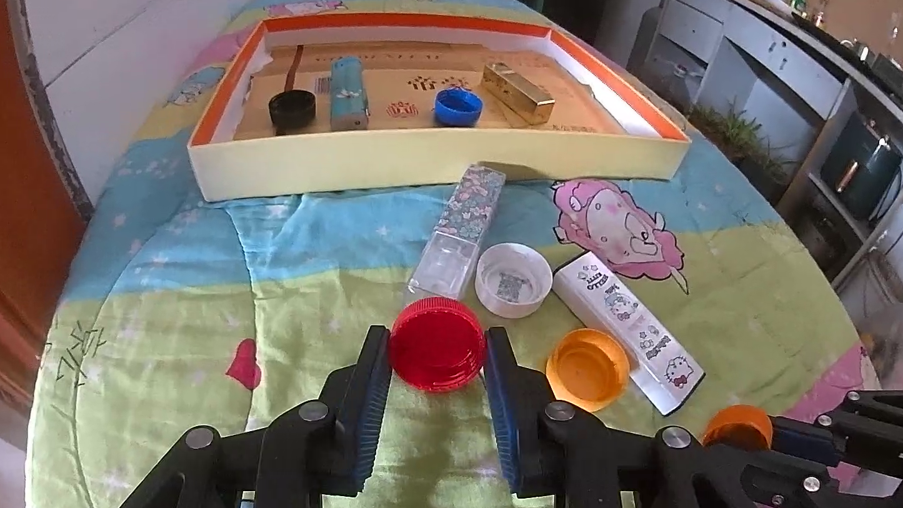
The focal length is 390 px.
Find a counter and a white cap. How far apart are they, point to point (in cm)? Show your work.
Counter: at (185, 285), depth ~ 13.5 cm
White cap: at (513, 280), depth ~ 15.4 cm
Gap across the image ~ 13.6 cm
Depth gap = 15.4 - 13.5 = 1.9 cm
Straight-line distance = sqrt(gap across the image**2 + depth gap**2) = sqrt(13.6**2 + 1.9**2) = 13.7 cm
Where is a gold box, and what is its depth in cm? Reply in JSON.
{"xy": [518, 94], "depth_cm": 25.4}
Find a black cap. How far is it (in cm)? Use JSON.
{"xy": [292, 111], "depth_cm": 21.2}
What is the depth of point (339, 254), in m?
0.16
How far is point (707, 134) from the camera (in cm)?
110.9
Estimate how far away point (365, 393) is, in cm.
8.7
